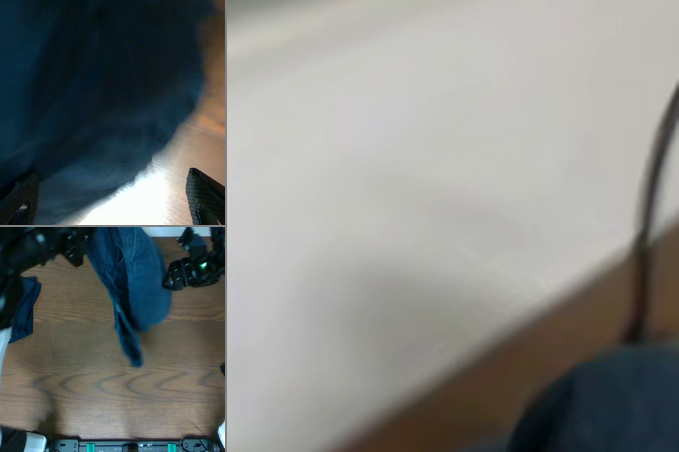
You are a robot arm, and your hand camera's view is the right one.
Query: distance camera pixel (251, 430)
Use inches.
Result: 27.1 in.
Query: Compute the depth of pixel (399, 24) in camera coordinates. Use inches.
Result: Roughly 23.3 in.
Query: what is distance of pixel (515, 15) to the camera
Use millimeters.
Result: It's 667 mm away.
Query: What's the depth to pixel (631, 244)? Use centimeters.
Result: That's 96.4 cm.
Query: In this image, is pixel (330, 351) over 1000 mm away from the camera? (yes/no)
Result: No
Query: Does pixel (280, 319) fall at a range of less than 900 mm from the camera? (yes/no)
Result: Yes
